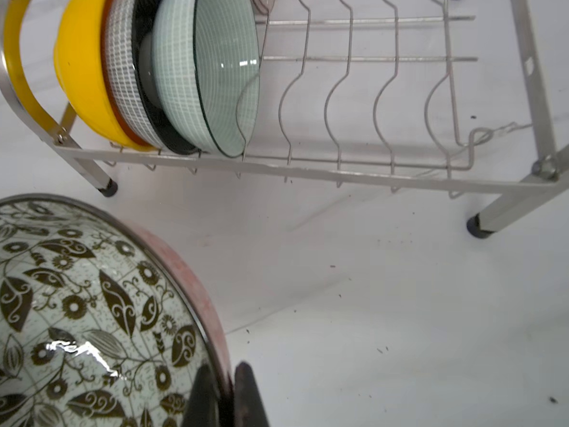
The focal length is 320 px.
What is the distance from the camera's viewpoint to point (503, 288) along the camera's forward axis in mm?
258

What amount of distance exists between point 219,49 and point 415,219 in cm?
19.0

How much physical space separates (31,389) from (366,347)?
20.2 centimetres

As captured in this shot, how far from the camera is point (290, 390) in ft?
0.760

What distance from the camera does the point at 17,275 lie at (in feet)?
0.360

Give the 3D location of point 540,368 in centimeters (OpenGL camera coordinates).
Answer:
(15.5, -9.0, -24.2)

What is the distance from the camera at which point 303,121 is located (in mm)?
301

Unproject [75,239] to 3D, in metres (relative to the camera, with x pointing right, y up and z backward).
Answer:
(-0.084, -0.010, -0.116)

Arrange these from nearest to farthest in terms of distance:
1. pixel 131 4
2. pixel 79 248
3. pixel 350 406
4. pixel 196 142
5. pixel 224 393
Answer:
pixel 224 393
pixel 79 248
pixel 131 4
pixel 196 142
pixel 350 406

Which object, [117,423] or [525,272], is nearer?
[117,423]

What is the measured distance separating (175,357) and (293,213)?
16.1 cm

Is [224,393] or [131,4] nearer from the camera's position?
[224,393]

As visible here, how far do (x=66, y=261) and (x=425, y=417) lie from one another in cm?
23.1

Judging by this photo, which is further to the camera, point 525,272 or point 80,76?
point 525,272

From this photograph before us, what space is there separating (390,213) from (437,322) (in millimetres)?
77

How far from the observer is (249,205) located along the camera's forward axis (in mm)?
276

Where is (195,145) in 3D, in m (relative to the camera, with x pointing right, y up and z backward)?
(-0.059, 0.042, -0.200)

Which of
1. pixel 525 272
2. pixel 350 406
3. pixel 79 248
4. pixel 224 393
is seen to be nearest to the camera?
pixel 224 393

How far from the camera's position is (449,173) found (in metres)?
0.275

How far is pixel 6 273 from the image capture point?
0.107m

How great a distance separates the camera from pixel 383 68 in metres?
0.319

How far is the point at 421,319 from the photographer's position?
9.83 inches

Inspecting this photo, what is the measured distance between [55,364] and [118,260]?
0.165ft
